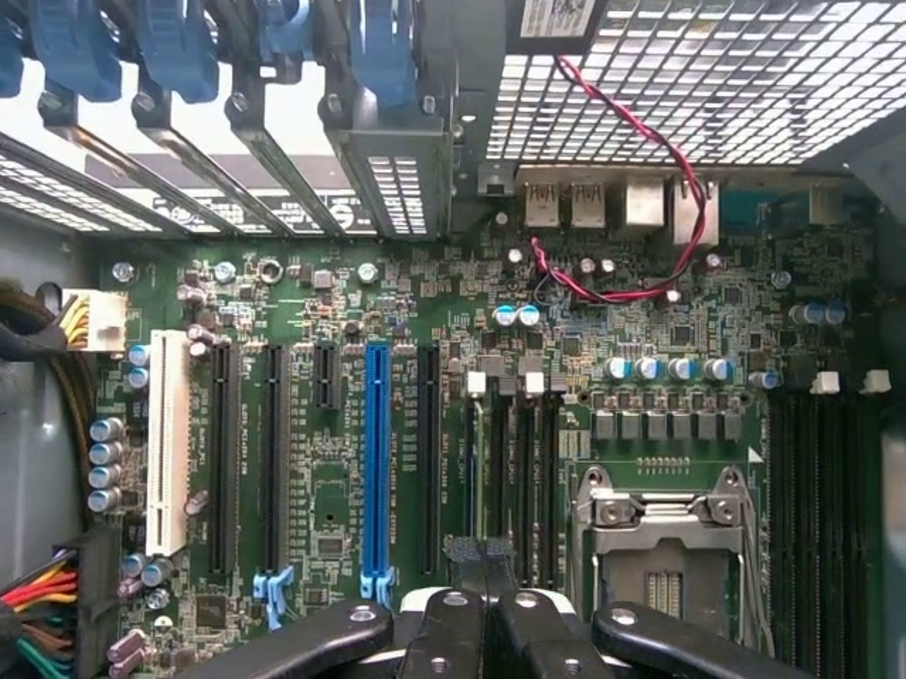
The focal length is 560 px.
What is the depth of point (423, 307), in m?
0.228
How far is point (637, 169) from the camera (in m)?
0.196
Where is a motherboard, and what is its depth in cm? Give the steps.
Pixel: (388, 402)
Edges: (119, 448), (770, 419)
Size in pixels = sqrt((770 - 119)**2 + (448 - 419)**2) = 652 px
Actual size ~ 26.6 cm
Distance = focal length * actual size / size in pixels = 560 * 26.6 / 652 = 22.8 cm
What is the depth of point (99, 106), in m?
0.120
